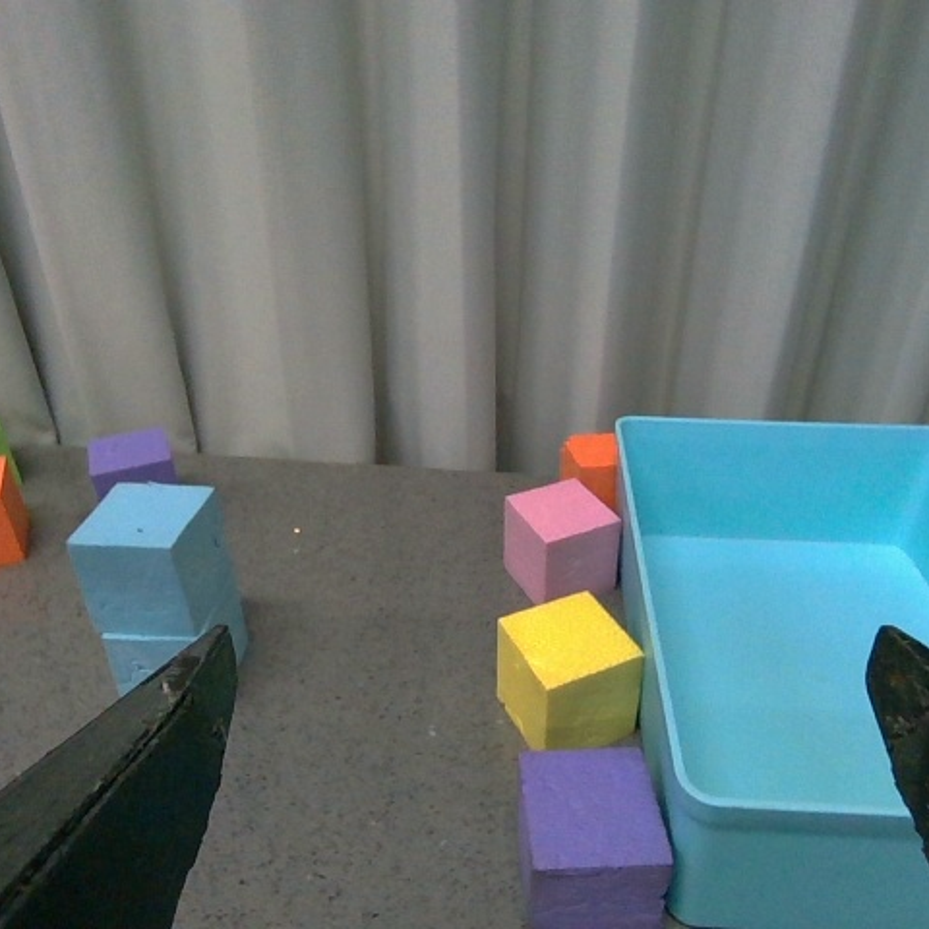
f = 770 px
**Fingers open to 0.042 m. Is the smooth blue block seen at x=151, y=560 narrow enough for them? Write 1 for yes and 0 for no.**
0

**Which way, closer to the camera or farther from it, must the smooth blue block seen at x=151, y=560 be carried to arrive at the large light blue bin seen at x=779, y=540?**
Farther

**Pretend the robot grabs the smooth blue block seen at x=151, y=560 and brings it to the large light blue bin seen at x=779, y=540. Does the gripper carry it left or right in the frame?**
Right

